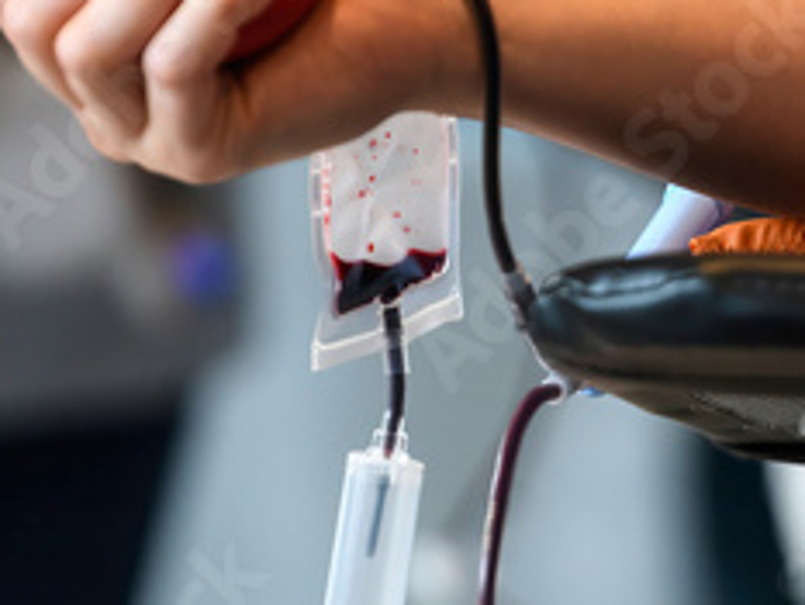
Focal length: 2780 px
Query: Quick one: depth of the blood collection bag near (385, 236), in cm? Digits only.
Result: 94.3
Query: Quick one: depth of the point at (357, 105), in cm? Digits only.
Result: 84.1
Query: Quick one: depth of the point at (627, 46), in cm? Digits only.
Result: 87.8
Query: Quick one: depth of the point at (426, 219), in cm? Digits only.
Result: 94.9
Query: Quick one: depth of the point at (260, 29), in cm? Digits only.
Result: 82.7
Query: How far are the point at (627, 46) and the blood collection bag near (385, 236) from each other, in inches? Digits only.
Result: 4.8
